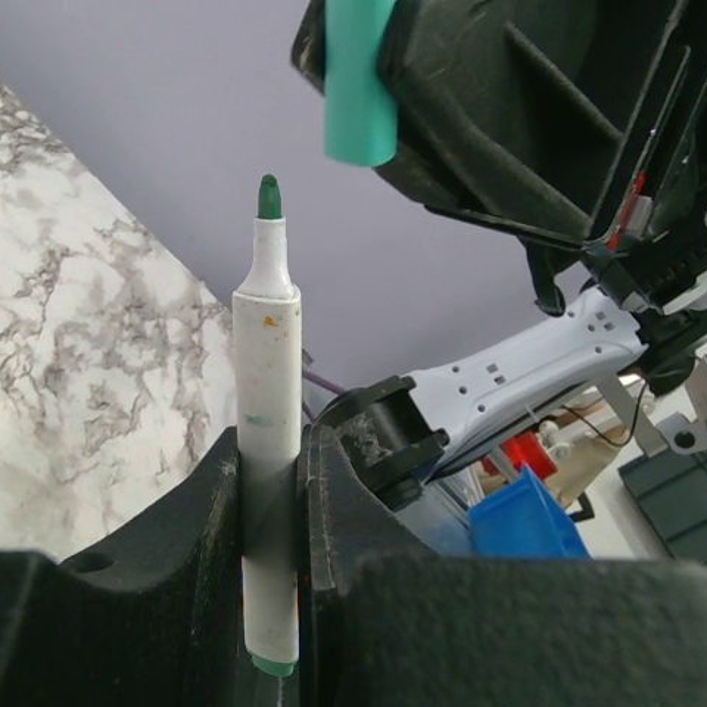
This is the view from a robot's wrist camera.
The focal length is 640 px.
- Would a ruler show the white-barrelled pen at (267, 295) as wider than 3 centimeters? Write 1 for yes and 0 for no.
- 0
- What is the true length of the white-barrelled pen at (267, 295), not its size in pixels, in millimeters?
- Approximately 98 millimeters
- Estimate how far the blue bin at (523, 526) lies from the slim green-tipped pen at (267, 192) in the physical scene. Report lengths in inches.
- Approximately 32.8 inches
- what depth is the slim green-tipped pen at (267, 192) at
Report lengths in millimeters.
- Approximately 111 millimeters
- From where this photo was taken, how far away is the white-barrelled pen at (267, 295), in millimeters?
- Approximately 111 millimeters
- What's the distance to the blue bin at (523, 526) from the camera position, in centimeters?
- Approximately 84.8 centimeters
